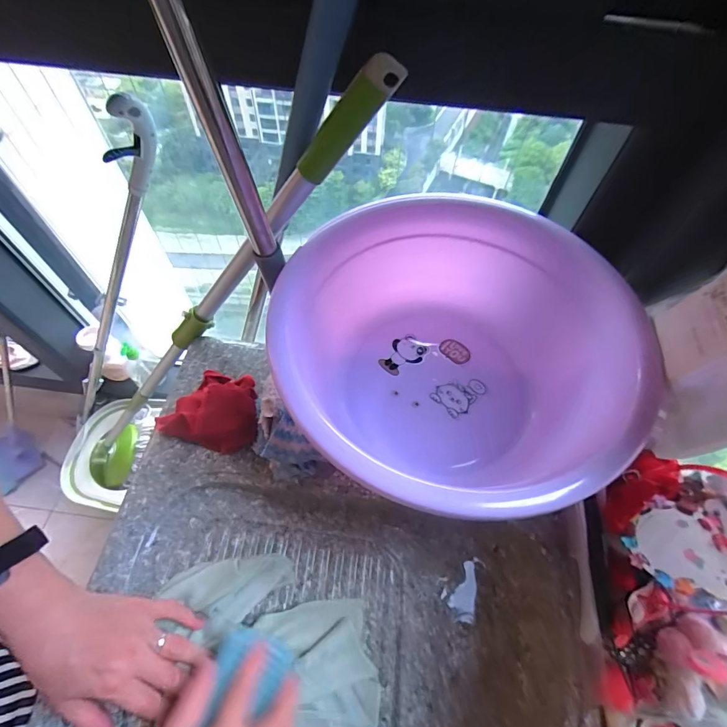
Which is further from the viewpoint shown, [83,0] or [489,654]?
[489,654]

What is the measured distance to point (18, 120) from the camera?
75.2 cm

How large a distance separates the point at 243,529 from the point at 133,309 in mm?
969

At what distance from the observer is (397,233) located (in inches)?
20.93

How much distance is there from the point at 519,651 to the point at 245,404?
0.45 m

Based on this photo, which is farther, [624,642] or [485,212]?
[485,212]

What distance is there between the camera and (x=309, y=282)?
19.11 inches

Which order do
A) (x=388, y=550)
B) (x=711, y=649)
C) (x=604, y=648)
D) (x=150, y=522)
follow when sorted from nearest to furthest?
(x=711, y=649) < (x=604, y=648) < (x=150, y=522) < (x=388, y=550)

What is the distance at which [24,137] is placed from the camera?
77.9cm

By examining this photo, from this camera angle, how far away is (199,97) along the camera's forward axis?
11.98 inches

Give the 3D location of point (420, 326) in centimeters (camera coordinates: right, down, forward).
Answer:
(8.7, -5.7, 60.2)

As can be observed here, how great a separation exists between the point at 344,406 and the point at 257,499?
16.2cm

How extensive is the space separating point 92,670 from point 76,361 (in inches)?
33.46

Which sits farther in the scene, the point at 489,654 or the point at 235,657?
the point at 489,654

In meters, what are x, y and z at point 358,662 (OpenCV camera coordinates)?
(-0.005, 0.332, 0.439)

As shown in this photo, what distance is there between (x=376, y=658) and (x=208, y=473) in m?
0.29

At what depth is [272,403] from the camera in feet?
1.56

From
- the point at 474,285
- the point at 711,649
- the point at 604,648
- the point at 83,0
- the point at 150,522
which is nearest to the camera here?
the point at 83,0

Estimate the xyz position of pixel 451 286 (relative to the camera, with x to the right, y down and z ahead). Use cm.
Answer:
(13.4, -11.7, 59.9)

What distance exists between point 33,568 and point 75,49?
468mm

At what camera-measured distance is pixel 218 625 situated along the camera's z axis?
0.41 m

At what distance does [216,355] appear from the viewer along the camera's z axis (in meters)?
0.57

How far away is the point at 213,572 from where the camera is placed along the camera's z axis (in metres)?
0.42
